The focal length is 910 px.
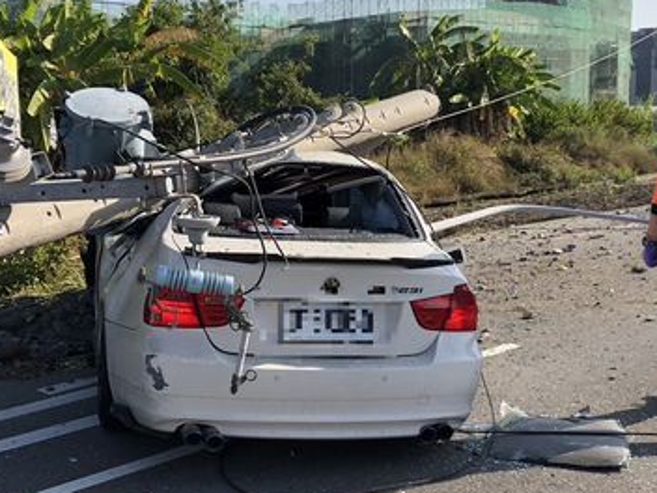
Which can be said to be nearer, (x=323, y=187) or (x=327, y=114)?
(x=323, y=187)

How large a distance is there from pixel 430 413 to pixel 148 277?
58.7 inches

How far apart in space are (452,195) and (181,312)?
18244 mm

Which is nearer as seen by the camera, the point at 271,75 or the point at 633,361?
the point at 633,361

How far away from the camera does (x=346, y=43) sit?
139ft

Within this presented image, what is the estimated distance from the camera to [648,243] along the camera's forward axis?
5397 mm

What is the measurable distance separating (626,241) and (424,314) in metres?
9.03

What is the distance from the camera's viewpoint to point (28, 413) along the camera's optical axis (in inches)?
214

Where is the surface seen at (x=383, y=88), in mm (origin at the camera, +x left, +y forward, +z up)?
(-2079, 34660, 6001)

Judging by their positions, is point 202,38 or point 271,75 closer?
point 202,38

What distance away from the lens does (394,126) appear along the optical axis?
27.2 ft

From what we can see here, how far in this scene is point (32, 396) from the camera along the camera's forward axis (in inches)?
226

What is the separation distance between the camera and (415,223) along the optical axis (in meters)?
5.07

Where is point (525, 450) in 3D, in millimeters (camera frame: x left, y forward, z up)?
(-1039, 4847, -1081)

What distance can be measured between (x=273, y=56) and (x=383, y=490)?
35426mm

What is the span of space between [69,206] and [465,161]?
63.0ft

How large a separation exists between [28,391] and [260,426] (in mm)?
2363

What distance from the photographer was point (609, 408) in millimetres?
5633

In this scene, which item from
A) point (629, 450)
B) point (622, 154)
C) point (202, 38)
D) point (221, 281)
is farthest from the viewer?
point (622, 154)

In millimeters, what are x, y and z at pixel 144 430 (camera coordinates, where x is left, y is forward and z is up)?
(874, 4264, -874)

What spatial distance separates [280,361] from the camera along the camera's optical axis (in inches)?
164

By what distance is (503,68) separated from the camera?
96.8ft

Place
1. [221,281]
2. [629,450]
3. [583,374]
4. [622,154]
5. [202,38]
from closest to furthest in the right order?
[221,281], [629,450], [583,374], [202,38], [622,154]
